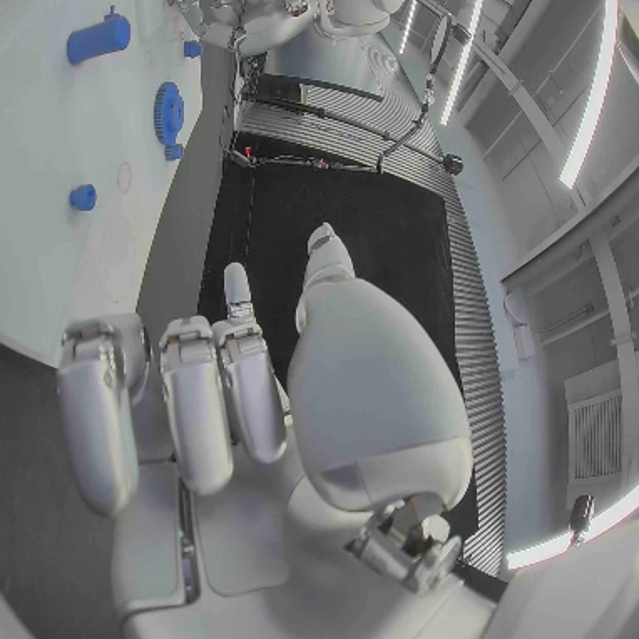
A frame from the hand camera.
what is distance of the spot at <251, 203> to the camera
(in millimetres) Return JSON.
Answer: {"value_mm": 958}
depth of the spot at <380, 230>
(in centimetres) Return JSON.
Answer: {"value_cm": 122.3}
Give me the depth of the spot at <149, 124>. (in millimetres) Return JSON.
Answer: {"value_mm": 159}
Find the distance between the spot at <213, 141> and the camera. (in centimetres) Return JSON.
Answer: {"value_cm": 44.9}
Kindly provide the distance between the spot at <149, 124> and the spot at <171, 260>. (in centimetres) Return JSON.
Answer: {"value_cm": 18.7}
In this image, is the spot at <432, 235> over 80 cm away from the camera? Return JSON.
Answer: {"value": true}
